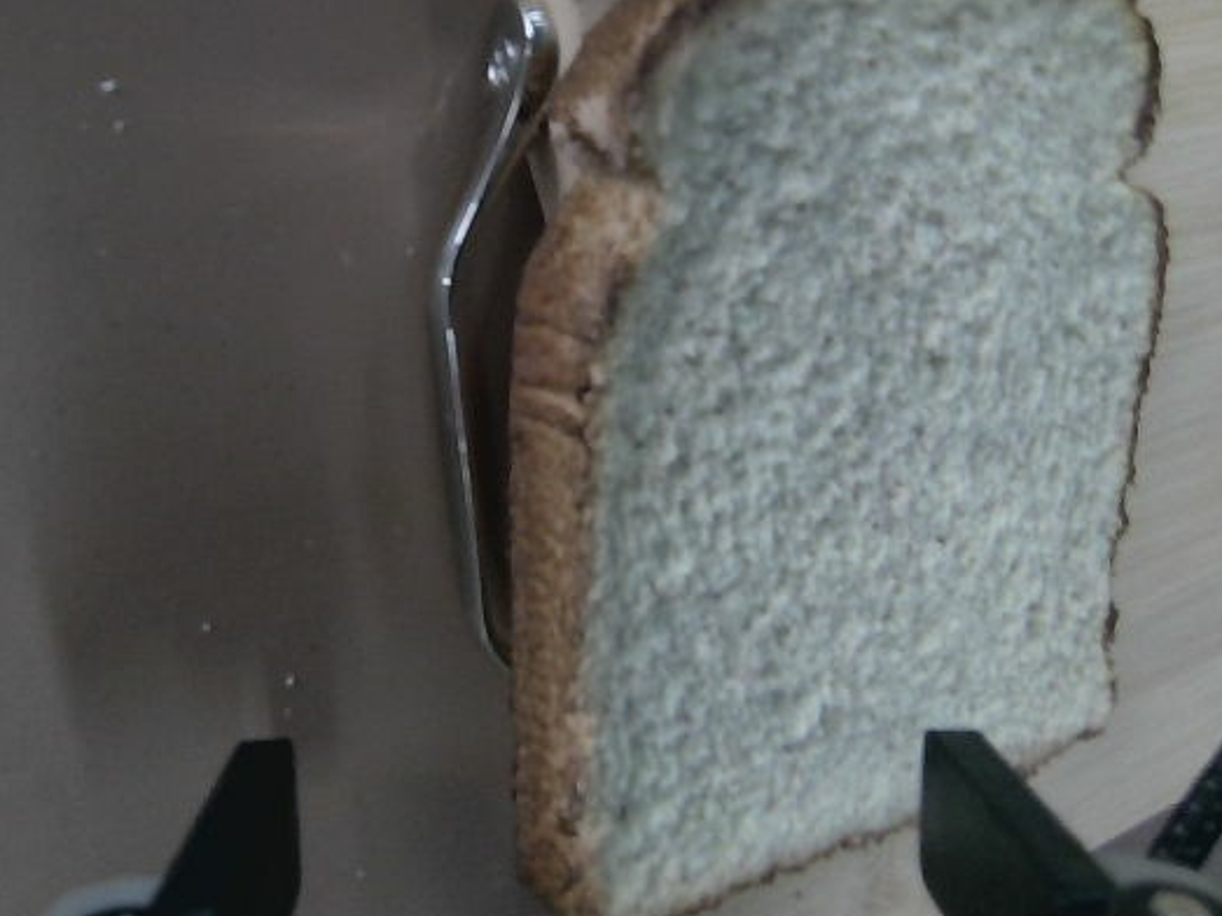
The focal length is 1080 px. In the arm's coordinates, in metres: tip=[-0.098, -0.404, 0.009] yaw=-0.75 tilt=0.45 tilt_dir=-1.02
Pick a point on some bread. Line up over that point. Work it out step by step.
Bread: pixel (839, 300)
Where the gripper would land: (603, 770)
Offset right in the image ≈ 0.027 m
Offset up in the image ≈ 0.070 m
Image right, in the arm's axes = (cos(yaw), sin(yaw)) = (cos(-0.75), sin(-0.75)) = (0.732, -0.682)
Image up, in the arm's axes = (-sin(yaw), cos(yaw)) = (0.682, 0.732)
Move = offset right * image right + offset up * image up = 0.027 * (0.732, -0.682) + 0.070 * (0.682, 0.732) = (0.068, 0.033) m
New position = tip + move = (-0.098, -0.404) + (0.068, 0.033) = (-0.030, -0.371) m
Length of the move = sqrt(0.068^2 + 0.033^2) = 0.076 m
Lined up to begin with (within 0.02 m)? 0.076 >= 0.02, so no
